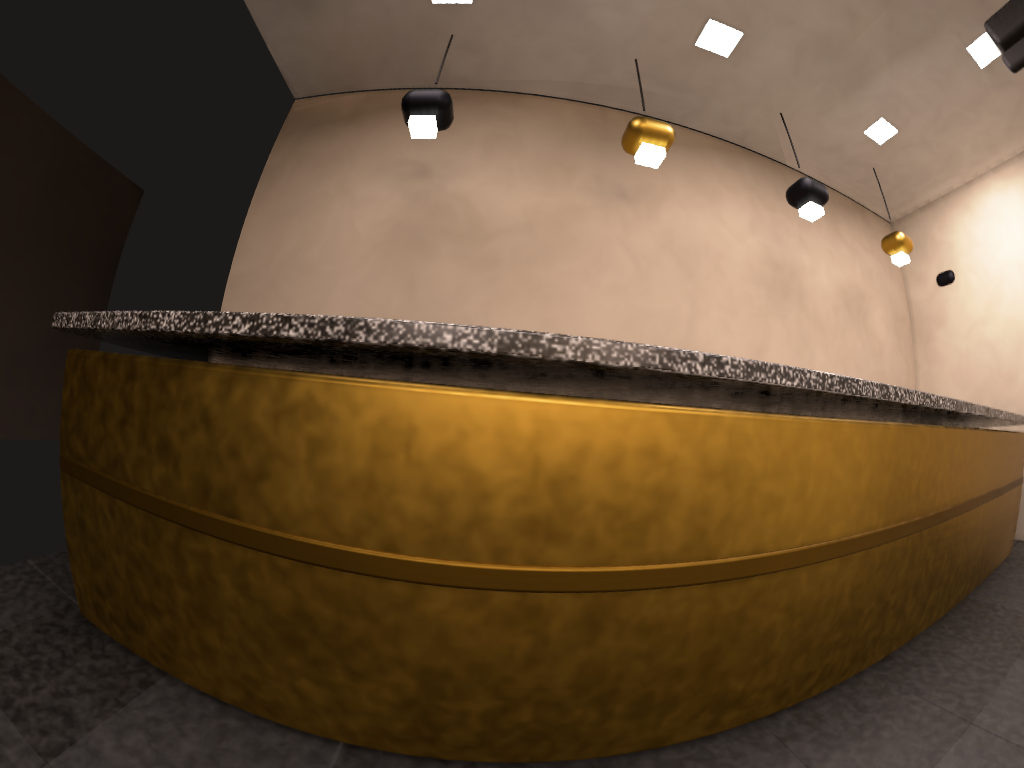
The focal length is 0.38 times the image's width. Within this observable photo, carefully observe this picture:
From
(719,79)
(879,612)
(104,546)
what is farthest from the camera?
(719,79)

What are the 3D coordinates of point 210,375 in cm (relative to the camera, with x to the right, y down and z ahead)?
(-67.8, -1.9, 68.8)

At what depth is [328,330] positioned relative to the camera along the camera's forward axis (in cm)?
64.3

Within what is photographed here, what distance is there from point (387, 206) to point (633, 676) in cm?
277.8

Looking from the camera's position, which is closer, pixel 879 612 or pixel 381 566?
pixel 381 566

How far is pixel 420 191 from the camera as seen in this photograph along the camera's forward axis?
2401 mm

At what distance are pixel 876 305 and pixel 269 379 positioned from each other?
4.70 meters

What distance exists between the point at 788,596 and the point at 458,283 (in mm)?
2274

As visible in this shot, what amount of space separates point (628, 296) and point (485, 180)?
126.8cm

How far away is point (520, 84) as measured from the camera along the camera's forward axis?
244.0 centimetres

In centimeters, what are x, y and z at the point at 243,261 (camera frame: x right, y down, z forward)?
(-196.7, -89.7, 226.9)

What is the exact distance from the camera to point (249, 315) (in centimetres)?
63.5

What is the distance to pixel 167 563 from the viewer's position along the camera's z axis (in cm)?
62.8

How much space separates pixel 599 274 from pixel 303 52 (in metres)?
2.92

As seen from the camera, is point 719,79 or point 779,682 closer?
point 779,682

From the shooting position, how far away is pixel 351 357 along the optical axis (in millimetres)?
828

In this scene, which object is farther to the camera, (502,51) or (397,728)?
(502,51)

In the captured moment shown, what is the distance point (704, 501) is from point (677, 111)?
10.507ft

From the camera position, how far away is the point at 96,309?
2.84 metres

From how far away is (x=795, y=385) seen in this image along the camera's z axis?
0.70 metres

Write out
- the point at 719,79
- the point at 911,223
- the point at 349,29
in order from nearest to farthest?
the point at 349,29, the point at 719,79, the point at 911,223

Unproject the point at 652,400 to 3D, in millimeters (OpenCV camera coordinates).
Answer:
(481, 57, 1269)

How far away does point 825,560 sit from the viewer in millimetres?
733
